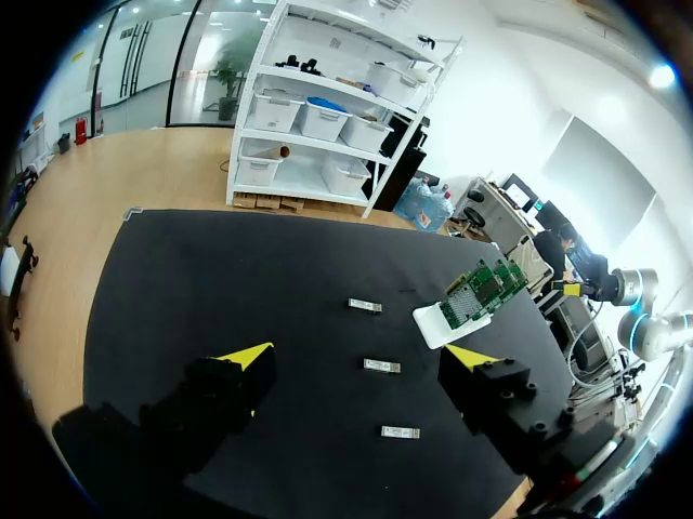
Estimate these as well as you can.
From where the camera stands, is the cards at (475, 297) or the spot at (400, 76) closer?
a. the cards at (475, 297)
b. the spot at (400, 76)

a

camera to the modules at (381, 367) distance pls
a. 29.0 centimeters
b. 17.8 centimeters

a

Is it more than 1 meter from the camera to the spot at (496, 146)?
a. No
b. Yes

b

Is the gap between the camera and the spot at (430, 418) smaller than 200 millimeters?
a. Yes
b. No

b

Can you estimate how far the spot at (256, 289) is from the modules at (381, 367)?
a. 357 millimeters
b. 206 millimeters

b

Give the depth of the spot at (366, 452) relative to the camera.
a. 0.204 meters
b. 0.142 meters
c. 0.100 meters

a

